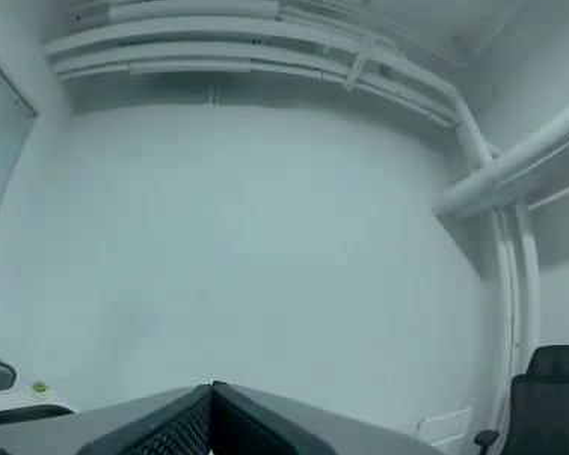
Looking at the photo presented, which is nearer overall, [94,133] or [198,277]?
[198,277]

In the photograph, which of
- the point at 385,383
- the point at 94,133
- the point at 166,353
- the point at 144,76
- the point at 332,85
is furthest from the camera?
the point at 332,85

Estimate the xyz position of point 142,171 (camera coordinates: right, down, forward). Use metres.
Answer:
(-0.826, -0.378, 1.207)

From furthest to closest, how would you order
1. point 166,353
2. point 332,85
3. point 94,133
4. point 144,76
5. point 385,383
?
1. point 332,85
2. point 144,76
3. point 94,133
4. point 385,383
5. point 166,353

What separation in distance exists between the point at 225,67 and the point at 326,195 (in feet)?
3.53

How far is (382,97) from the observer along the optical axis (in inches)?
81.43

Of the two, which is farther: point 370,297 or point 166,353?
point 370,297

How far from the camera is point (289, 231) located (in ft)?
4.22

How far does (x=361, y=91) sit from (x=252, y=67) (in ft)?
3.48

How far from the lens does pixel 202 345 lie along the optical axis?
3.086ft

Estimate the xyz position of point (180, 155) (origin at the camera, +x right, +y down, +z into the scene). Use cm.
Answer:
(-61.2, -46.4, 130.5)

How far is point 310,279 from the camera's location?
121.4 cm

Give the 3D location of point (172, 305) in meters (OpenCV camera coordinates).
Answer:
(-0.535, 0.375, 0.973)

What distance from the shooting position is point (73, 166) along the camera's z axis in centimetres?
110.3

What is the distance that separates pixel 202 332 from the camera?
0.96 metres

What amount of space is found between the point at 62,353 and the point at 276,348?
116.0 cm

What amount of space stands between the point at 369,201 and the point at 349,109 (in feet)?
2.74

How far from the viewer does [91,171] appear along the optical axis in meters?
1.12

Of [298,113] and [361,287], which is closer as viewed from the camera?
[361,287]

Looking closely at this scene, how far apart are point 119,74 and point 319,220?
202.9cm

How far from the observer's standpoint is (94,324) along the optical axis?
0.81 m

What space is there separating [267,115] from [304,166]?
478 mm

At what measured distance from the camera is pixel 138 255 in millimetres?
1015
